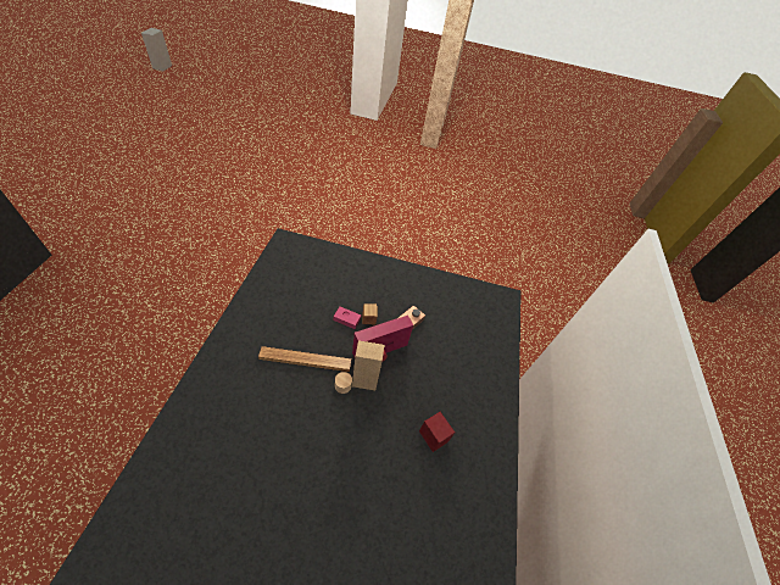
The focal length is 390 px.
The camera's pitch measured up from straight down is 39°.
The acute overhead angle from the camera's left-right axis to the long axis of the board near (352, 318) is 22°.
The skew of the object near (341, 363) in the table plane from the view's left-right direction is 5°.
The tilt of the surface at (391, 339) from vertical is 0°.
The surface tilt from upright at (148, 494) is 90°.
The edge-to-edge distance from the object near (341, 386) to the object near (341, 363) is 18 millimetres.
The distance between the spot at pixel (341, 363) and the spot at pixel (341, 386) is 71 millimetres.
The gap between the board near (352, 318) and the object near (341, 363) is 97 millimetres.
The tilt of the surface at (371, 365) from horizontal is 89°.
